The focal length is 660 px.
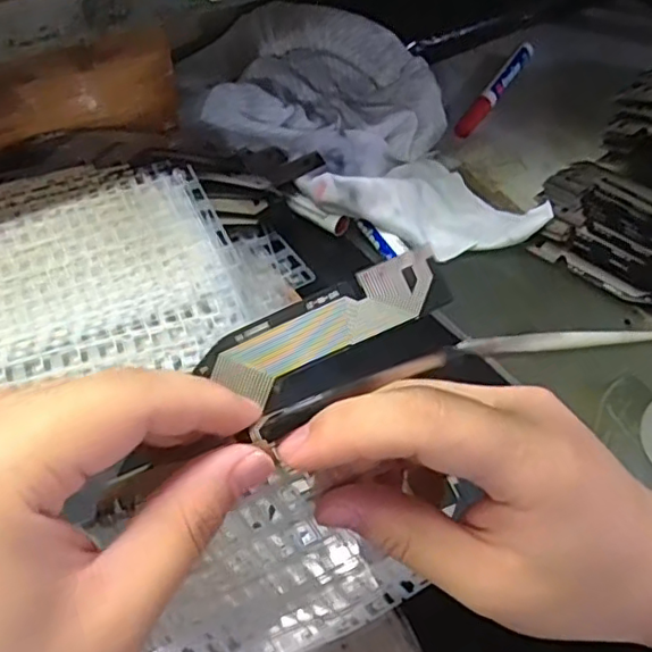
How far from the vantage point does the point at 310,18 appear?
0.539 m

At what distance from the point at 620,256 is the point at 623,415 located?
3.93 inches

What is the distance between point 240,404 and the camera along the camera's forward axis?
18.4cm

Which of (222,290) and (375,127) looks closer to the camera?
(222,290)

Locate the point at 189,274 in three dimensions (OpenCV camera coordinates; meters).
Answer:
(-0.068, -0.026, 0.328)

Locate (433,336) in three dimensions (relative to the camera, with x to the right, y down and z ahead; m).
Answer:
(0.065, 0.006, 0.398)

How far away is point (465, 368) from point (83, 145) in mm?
253

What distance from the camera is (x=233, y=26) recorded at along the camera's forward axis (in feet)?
1.953

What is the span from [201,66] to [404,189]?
0.828ft

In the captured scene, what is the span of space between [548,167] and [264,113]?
0.221 m

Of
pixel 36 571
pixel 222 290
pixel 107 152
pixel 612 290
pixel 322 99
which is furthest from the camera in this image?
pixel 322 99

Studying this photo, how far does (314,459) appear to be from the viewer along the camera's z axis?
18.3 centimetres

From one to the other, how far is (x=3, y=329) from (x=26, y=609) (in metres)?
0.192

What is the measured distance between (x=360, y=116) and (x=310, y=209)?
0.325 feet

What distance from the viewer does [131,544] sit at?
0.532 feet

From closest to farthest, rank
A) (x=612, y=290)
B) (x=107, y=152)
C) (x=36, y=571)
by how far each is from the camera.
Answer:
(x=36, y=571) → (x=107, y=152) → (x=612, y=290)

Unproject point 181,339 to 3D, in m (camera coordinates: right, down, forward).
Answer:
(-0.070, 0.006, 0.321)

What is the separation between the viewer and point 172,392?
16.6cm

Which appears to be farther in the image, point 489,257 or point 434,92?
point 434,92

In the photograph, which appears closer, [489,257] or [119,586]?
[119,586]

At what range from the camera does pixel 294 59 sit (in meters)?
0.572

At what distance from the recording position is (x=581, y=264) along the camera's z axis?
0.427 metres

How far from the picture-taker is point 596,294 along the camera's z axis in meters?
0.427
